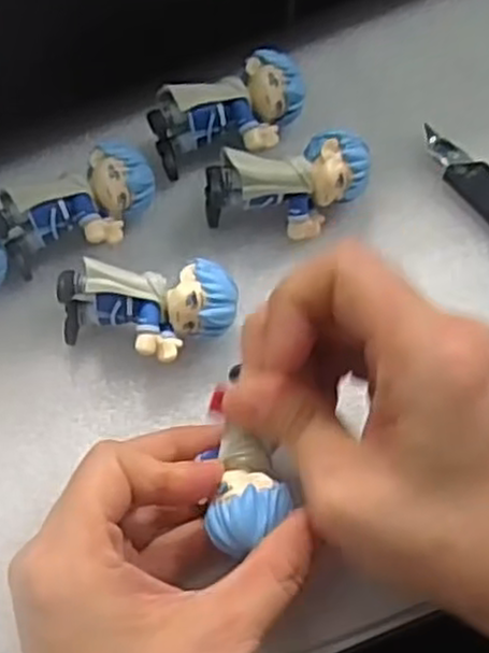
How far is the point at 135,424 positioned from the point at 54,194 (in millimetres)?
89

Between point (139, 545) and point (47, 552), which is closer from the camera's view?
point (47, 552)

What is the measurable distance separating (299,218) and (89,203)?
0.259 ft

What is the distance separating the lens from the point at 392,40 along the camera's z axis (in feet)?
1.210

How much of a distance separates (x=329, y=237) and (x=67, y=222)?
0.101 meters

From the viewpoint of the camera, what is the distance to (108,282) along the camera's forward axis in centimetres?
28.1

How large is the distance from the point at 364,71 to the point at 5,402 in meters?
0.205

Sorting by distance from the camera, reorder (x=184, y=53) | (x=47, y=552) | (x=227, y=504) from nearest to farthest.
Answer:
(x=47, y=552)
(x=227, y=504)
(x=184, y=53)

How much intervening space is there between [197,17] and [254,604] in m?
0.241

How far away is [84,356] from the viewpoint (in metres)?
0.299

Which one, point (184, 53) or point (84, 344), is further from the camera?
point (184, 53)

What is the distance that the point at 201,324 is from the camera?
0.285m

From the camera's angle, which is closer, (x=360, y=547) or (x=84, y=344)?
(x=360, y=547)

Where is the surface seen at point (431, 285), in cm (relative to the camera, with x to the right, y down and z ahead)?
(7.0, -1.5, 31.7)

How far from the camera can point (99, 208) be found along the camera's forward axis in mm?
304

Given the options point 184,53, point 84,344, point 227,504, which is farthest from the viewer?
point 184,53

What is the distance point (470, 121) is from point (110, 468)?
0.217 m

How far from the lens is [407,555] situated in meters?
0.213

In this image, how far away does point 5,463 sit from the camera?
28.0 cm

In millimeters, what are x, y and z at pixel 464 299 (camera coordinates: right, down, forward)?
(82, -9, 313)

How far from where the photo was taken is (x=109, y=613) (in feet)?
0.672

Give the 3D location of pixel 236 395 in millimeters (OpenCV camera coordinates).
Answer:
(-2, 21, 244)

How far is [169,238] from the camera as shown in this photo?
326 millimetres
